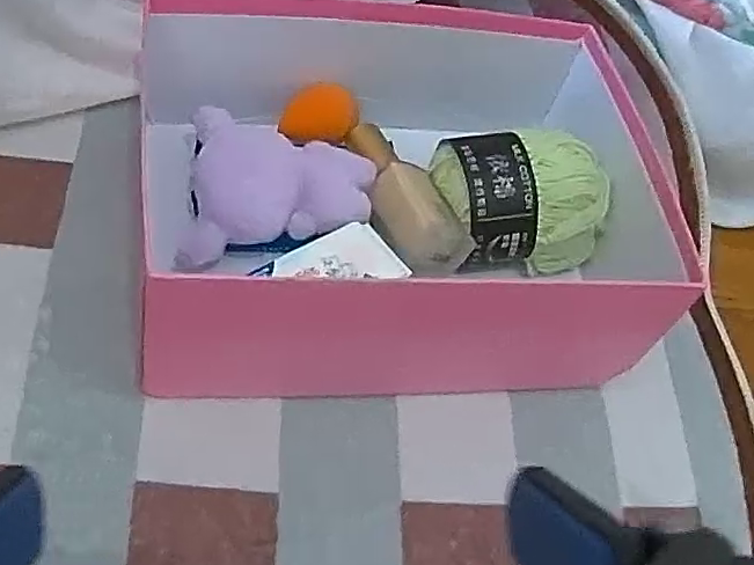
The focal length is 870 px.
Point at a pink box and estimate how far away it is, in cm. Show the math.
Location: (429, 73)
Opposite edges: (140, 194), (674, 194)
Size in the image = 674 - 140 = 534 px
True size ~ 30.5 cm
Distance = focal length * true size / size in the image = 870 * 30.5 / 534 = 49.7 cm
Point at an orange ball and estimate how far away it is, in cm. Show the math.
Location: (326, 109)
Opposite edges: (282, 113), (359, 113)
Size in the image = 359 - 282 = 77 px
True size ~ 4.7 cm
Distance = focal length * true size / size in the image = 870 * 4.7 / 77 = 53.1 cm
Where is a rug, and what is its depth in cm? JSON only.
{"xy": [235, 554], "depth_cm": 39.4}
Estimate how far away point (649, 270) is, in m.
0.447
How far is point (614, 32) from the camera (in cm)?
51.4
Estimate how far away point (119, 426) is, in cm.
42.3
